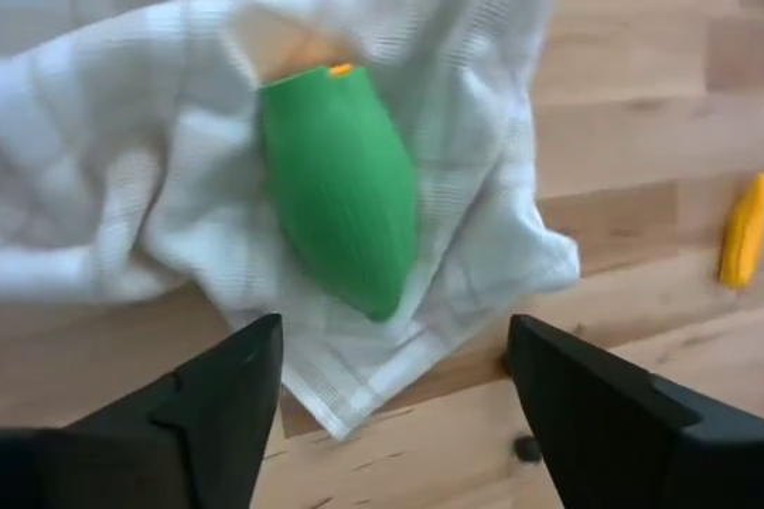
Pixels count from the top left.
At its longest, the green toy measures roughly 9cm.
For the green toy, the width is 5cm.
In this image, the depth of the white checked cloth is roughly 14cm.
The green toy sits 15cm from the camera.
